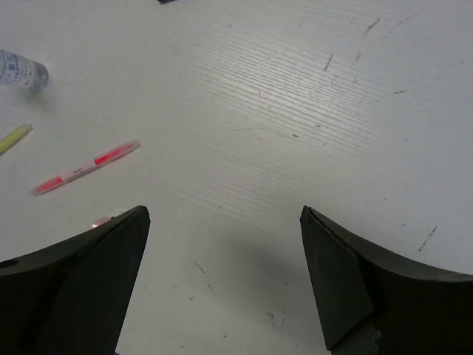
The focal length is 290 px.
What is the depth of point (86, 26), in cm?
30.3
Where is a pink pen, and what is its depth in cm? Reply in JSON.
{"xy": [128, 147], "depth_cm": 30.2}
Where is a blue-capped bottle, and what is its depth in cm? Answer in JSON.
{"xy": [22, 72], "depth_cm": 29.3}
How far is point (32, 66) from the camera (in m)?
0.305
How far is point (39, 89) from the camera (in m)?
0.322
